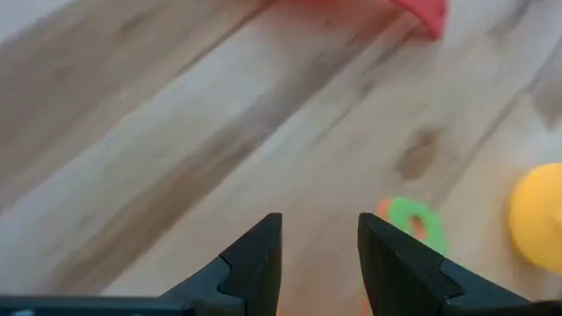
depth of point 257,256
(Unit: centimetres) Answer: 7.3
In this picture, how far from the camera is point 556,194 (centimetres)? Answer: 18.5
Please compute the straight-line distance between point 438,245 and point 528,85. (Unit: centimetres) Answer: 13.1
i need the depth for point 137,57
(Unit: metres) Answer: 0.140
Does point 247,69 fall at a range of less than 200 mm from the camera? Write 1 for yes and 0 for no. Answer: 1
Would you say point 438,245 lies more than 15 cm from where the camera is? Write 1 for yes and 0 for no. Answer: 1
